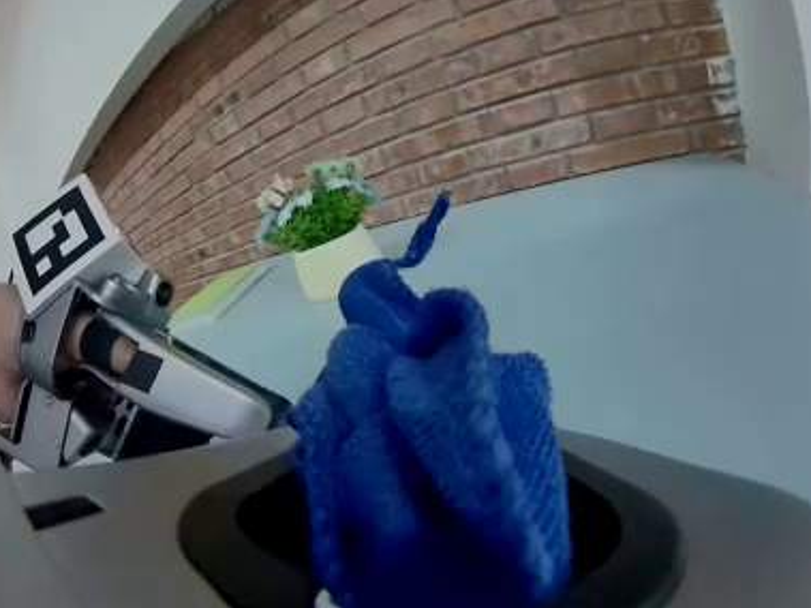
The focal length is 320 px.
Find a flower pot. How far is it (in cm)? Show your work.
Position in the image: (319, 268)
Edges: (301, 282), (378, 249)
Apparent size = √((378 − 301)² + (282 − 249)²) = 84 px
True size ≈ 11.7 cm
Distance = focal length × true size ÷ apparent size = 320 × 11.7 ÷ 84 = 44.6 cm
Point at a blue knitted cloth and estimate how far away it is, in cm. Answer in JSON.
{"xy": [429, 457], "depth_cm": 6.7}
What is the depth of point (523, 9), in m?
0.478
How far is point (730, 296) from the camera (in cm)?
19.3
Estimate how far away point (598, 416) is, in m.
0.161
